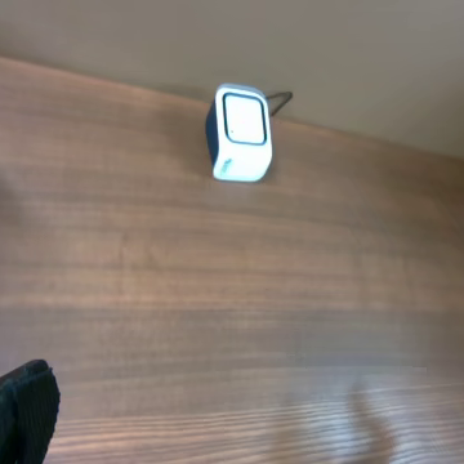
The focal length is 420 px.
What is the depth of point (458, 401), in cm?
63.4
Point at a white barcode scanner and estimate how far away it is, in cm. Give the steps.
Location: (237, 128)
Opposite edges: (239, 85), (239, 181)
Span in pixels = 181 - 85 = 96 px
Actual span: about 14.4 cm
Distance = focal length * actual span / span in pixels = 420 * 14.4 / 96 = 63.0 cm
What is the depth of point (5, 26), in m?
0.563
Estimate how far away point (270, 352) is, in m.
0.544
